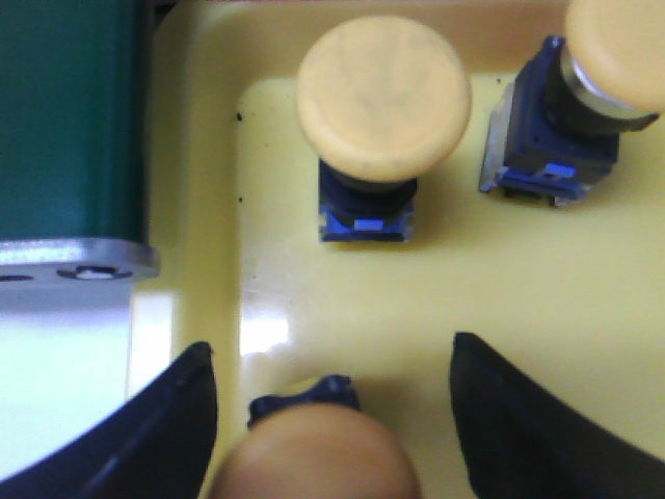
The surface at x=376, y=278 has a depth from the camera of 0.18 m.
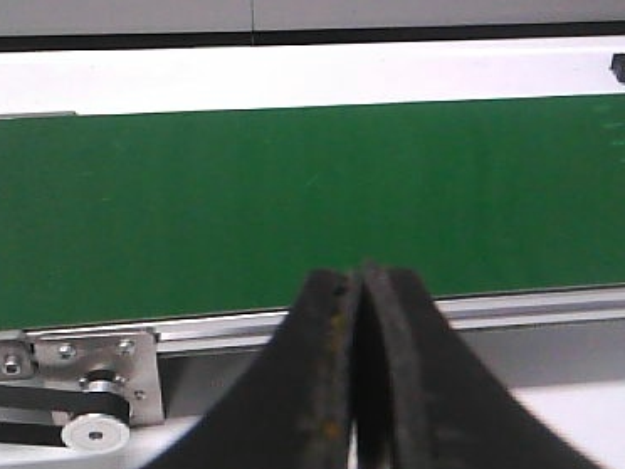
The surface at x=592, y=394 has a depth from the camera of 0.42 m.
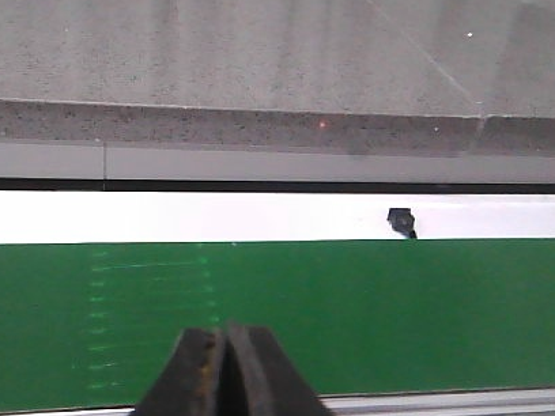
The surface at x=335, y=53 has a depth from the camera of 0.79 m.
